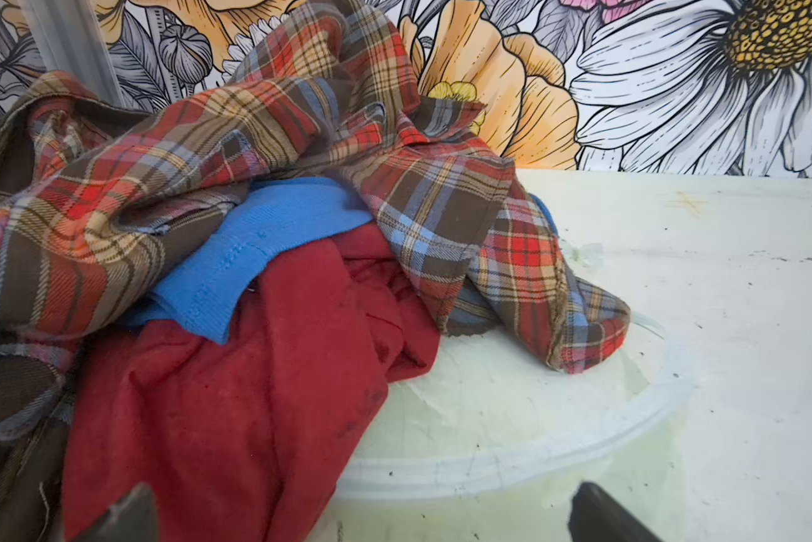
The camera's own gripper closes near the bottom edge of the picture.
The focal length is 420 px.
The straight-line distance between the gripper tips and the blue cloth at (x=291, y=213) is 15 cm.
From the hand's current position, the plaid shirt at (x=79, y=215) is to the left.
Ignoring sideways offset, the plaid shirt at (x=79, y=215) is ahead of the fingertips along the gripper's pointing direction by 9 cm.
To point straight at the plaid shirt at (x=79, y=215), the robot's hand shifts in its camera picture up.
